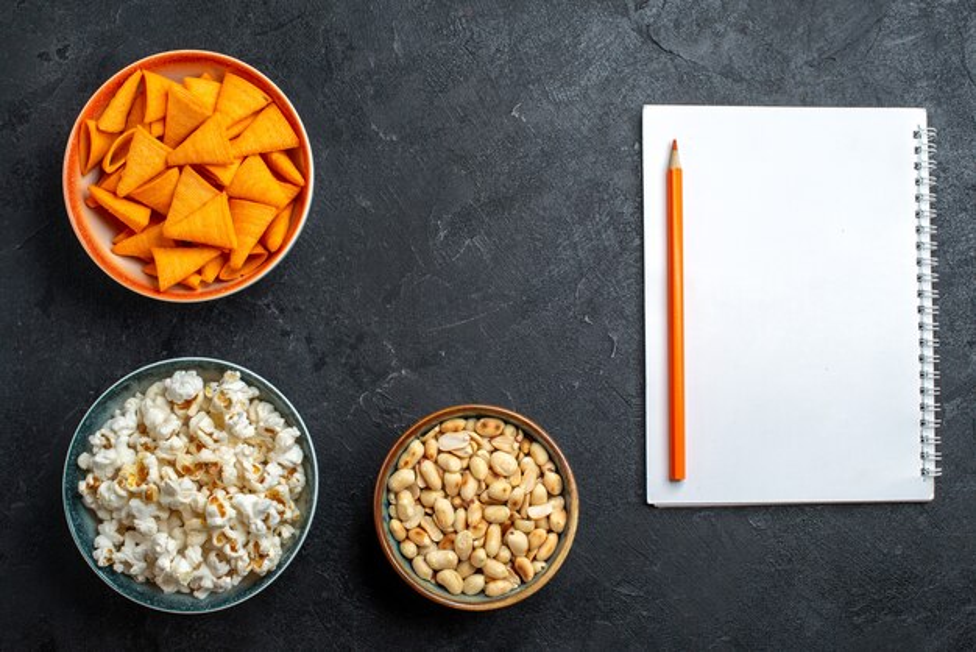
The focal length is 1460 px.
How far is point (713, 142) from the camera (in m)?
0.79
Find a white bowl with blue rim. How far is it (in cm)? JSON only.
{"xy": [91, 523], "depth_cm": 73.8}
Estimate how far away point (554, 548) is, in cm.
74.9
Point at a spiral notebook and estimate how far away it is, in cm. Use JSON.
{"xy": [795, 306], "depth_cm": 79.2}
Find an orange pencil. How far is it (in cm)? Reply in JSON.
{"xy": [674, 315], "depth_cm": 77.8}
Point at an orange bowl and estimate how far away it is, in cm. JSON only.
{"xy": [105, 228], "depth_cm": 75.3}
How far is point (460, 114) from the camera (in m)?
0.79
